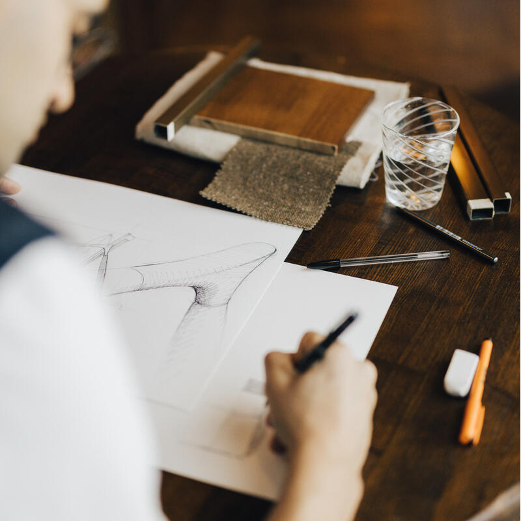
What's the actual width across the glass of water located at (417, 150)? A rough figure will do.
68 mm.
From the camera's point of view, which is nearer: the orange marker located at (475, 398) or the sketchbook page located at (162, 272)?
The orange marker.
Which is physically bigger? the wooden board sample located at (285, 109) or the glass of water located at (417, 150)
The wooden board sample.
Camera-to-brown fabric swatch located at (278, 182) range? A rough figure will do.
957 mm.
